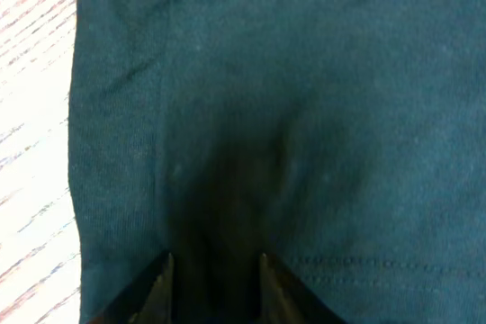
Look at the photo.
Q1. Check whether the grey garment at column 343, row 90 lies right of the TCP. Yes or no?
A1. yes

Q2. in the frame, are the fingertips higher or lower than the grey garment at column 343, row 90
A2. lower

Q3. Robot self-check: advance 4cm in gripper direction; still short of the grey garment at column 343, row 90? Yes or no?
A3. no

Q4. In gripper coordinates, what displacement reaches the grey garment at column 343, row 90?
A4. right 4.1cm; up 5.3cm; forward 2.4cm

